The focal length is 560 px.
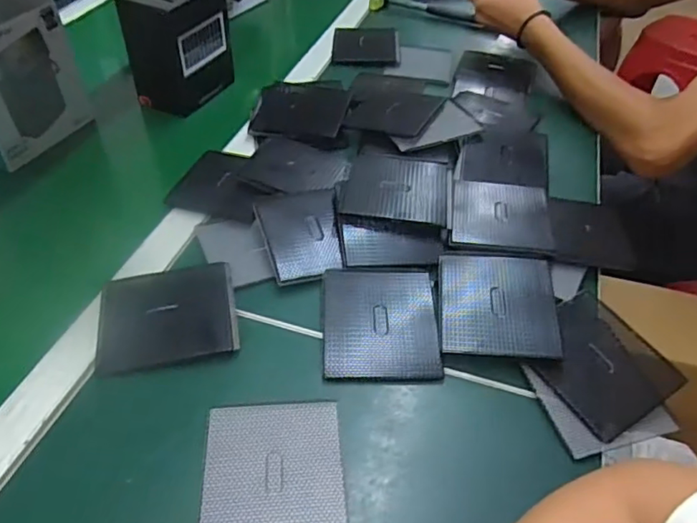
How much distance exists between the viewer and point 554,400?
441 mm

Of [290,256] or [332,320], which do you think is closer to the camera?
[332,320]

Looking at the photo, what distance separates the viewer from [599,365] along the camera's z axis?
18.11 inches

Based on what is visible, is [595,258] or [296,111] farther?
[296,111]

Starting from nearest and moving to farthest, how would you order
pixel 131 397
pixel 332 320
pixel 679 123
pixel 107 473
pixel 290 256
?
pixel 107 473, pixel 131 397, pixel 332 320, pixel 290 256, pixel 679 123

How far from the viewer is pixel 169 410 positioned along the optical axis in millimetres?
432

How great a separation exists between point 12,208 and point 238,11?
50.5cm

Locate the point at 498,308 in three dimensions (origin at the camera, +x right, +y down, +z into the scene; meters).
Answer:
(0.131, 0.041, 0.489)

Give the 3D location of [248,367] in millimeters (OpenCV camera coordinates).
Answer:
(-82, 87, 464)

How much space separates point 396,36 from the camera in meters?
0.89

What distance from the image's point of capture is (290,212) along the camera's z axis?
574 millimetres

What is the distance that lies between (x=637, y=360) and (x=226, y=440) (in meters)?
0.34

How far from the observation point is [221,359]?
1.534 ft

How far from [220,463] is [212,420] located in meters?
0.04

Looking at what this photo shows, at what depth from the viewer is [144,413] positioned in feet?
1.40

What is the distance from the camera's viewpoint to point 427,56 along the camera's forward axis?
2.802 ft

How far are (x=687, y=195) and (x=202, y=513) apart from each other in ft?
2.97

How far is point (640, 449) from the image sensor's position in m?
0.90

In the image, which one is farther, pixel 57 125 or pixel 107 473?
pixel 57 125

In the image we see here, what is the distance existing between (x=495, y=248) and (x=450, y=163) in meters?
0.14

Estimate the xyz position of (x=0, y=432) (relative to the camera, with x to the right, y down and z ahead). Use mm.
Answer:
(-256, 126, 412)

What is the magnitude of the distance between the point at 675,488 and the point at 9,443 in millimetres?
438

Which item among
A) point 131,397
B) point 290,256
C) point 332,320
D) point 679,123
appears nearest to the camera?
point 131,397
